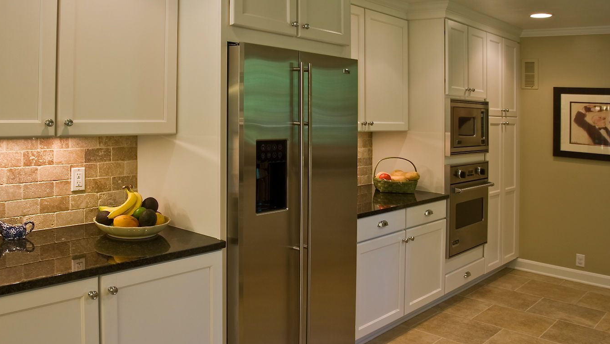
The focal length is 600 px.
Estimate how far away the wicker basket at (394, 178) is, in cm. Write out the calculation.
Endpoints: (372, 174), (419, 174)
Real span ≈ 33.1 cm
Apparent span = 419 - 372 = 47 px
Depth = focal length * real span / apparent span = 600 * 33.1 / 47 = 422.6 cm
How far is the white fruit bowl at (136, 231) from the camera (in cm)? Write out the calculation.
Endpoints: (95, 225), (170, 220)
Real span ≈ 32.9 cm
Apparent span = sqrt((170 - 95)^2 + (225 - 220)^2) = 75 px
Depth = focal length * real span / apparent span = 600 * 32.9 / 75 = 263.2 cm
